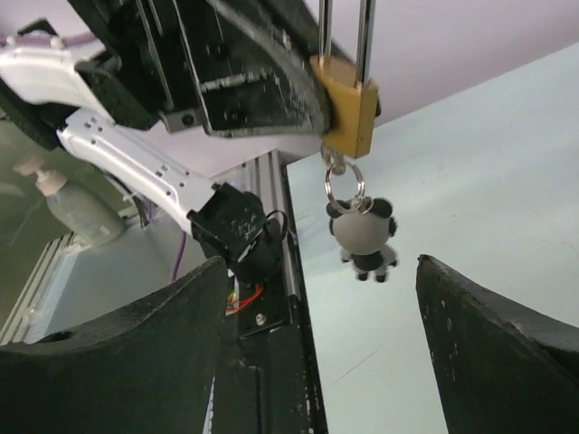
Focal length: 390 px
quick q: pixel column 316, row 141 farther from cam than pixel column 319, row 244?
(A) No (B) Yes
B

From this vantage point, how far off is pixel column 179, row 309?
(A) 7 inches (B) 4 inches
B

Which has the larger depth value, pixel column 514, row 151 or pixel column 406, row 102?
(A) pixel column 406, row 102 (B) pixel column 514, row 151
A

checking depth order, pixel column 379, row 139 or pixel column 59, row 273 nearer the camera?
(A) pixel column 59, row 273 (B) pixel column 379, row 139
B

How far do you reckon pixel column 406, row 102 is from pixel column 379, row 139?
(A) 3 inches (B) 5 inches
B

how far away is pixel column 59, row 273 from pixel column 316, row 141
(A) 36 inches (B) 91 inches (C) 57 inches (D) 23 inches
D

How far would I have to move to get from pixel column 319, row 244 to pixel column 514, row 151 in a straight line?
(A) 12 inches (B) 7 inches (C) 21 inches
A

